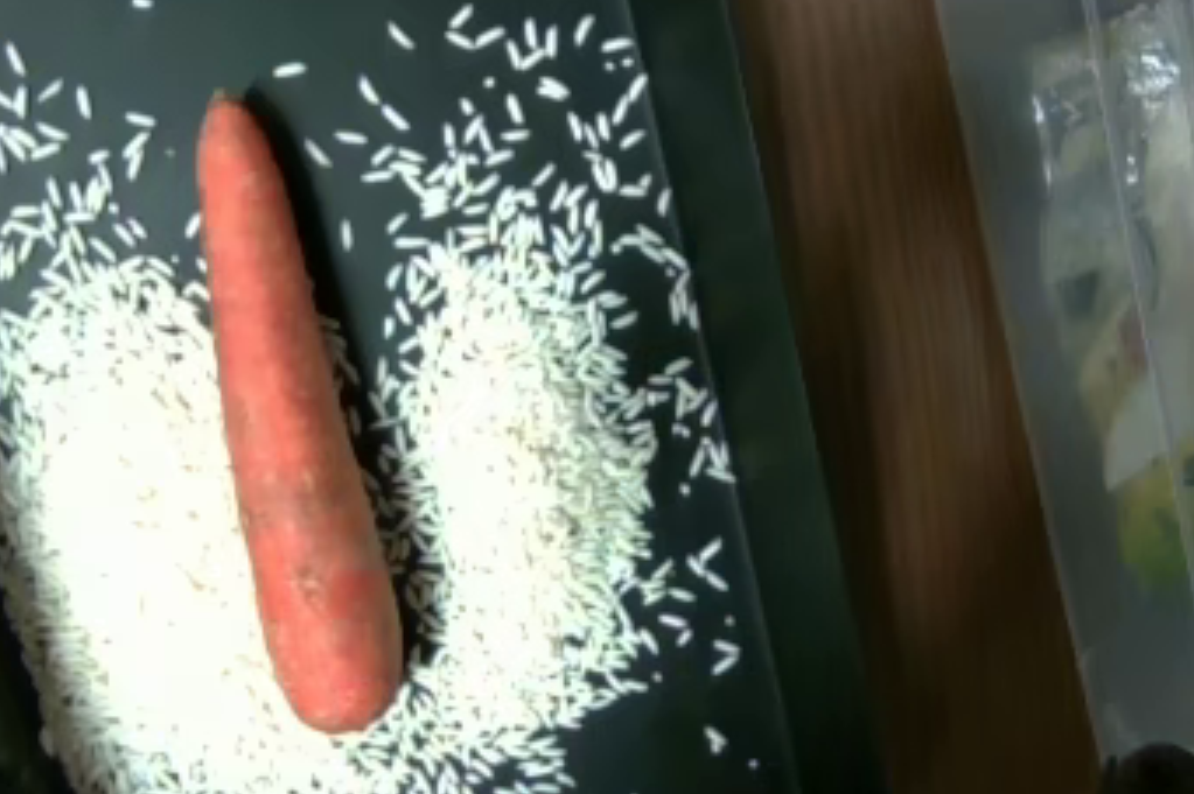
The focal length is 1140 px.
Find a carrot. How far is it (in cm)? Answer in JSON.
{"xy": [302, 501], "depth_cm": 23.9}
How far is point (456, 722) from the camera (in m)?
0.271
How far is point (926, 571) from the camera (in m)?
0.281
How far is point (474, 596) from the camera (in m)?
0.266
